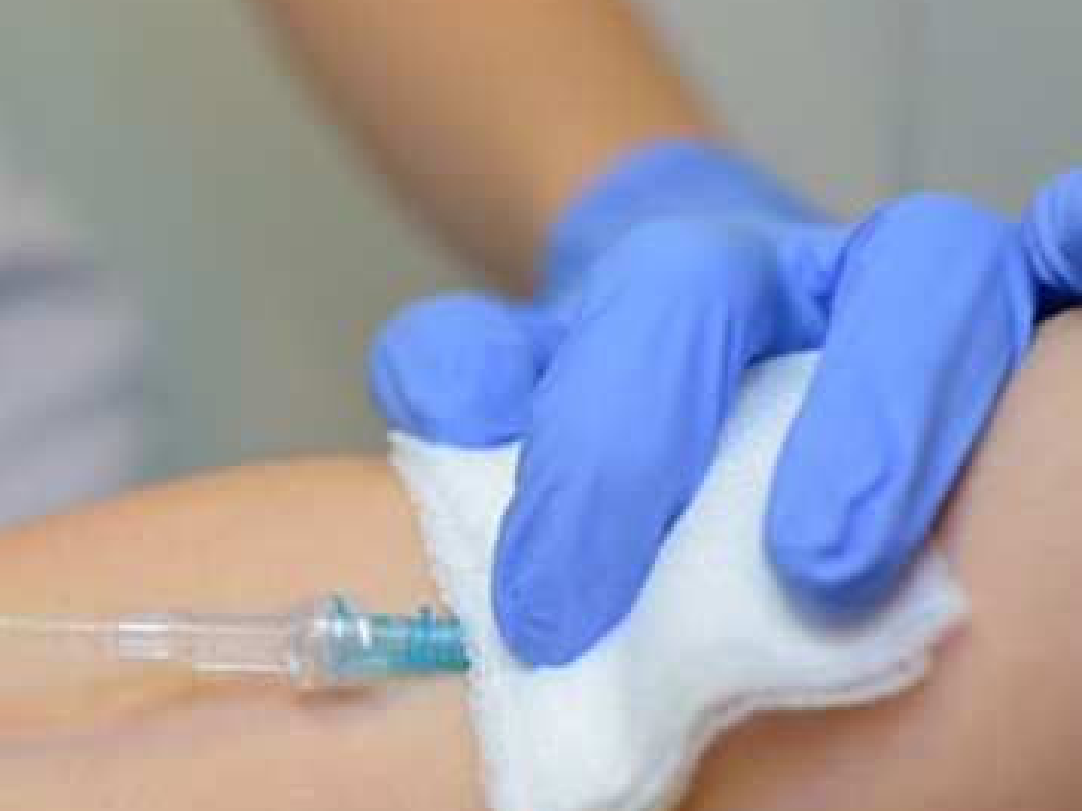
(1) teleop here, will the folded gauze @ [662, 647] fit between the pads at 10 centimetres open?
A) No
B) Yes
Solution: B
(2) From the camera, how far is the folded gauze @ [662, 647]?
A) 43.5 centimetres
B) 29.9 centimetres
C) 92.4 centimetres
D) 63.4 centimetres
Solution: A
